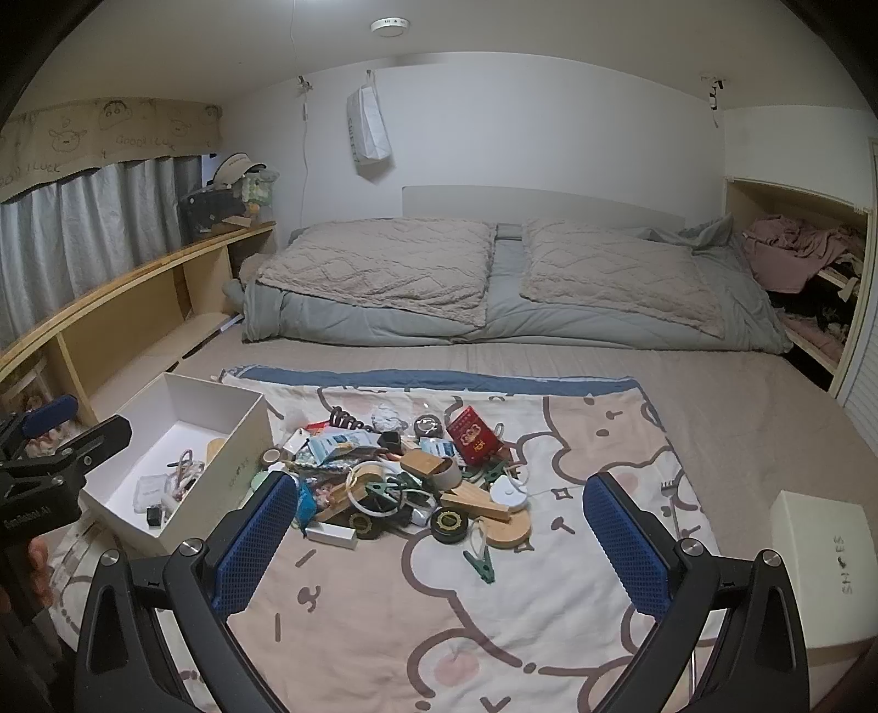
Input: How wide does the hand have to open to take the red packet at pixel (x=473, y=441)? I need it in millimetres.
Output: 58mm
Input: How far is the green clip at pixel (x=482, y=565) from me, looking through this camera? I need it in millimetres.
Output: 353mm
